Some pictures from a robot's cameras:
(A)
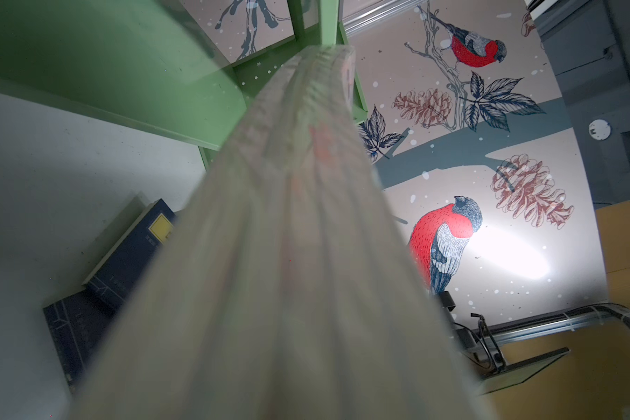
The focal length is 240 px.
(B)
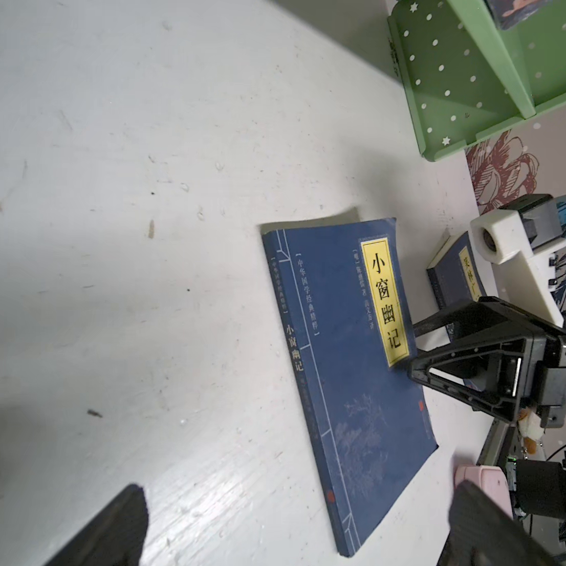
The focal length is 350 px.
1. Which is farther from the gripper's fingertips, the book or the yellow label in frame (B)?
the yellow label
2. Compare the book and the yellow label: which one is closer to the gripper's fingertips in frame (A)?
the book
